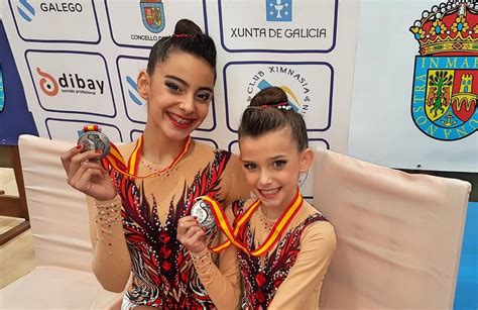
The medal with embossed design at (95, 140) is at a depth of 1.51 metres.
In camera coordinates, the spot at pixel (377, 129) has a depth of 1.74 metres.
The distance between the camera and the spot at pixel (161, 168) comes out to 1.65 metres.
